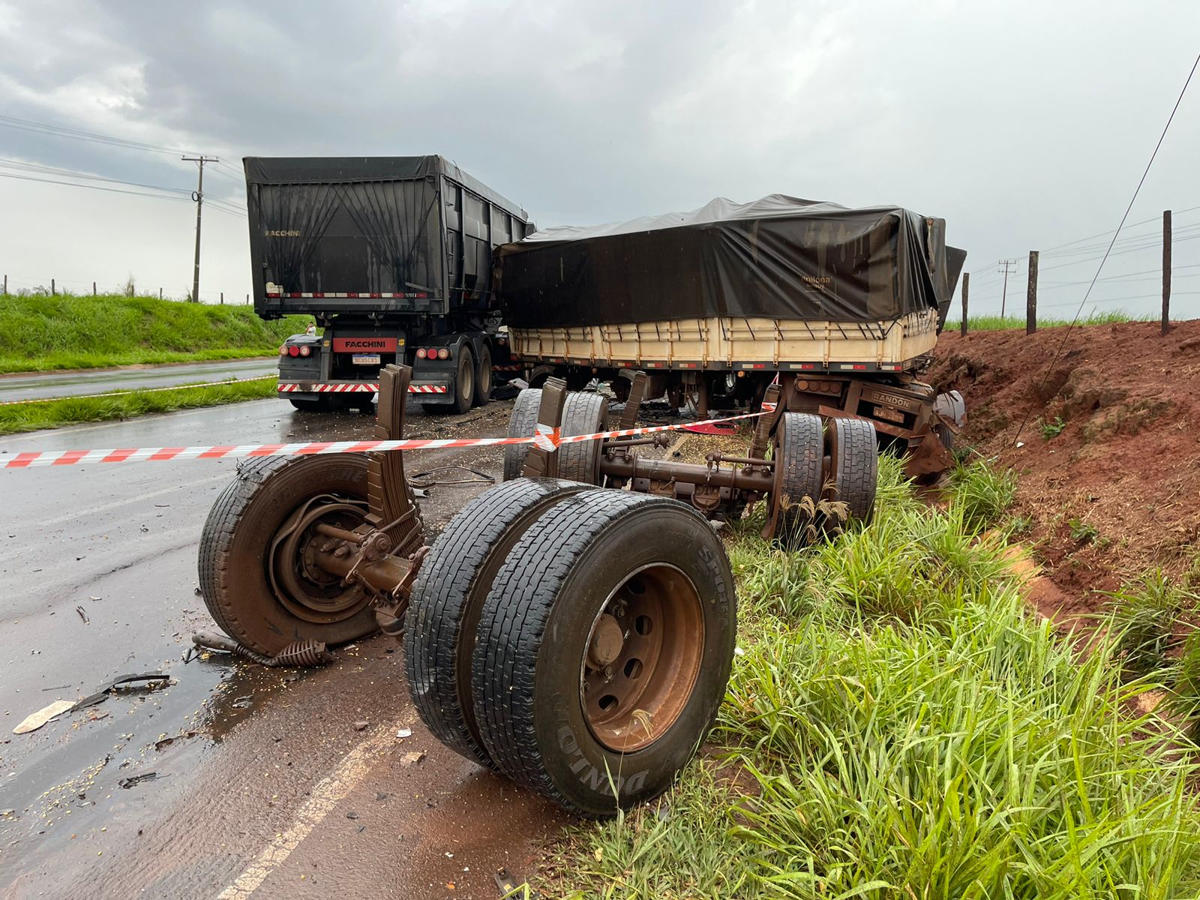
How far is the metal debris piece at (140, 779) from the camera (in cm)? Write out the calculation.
Endpoints: (119, 786), (156, 772)
Real size ~ 14.4 cm
Apparent size = sqrt((156 - 119)**2 + (786 - 772)**2) = 40 px
Focal length ~ 730 px
Depth = focal length * real size / apparent size = 730 * 14.4 / 40 = 262.8 cm
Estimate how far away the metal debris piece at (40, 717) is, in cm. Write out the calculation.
Endpoints: (13, 733), (73, 700)
Real size ~ 28.6 cm
Apparent size = sqrt((73 - 13)**2 + (733 - 700)**2) = 68 px
Depth = focal length * real size / apparent size = 730 * 28.6 / 68 = 307.0 cm
